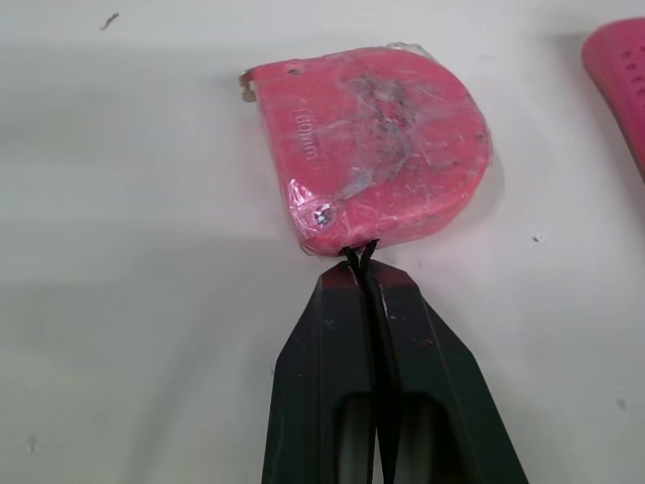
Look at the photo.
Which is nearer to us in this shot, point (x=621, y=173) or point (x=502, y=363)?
point (x=502, y=363)
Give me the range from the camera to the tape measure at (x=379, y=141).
9.4cm
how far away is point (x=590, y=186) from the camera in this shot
11.3cm
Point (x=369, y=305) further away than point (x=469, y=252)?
no
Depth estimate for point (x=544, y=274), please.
10.2cm
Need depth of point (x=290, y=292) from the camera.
9.7cm
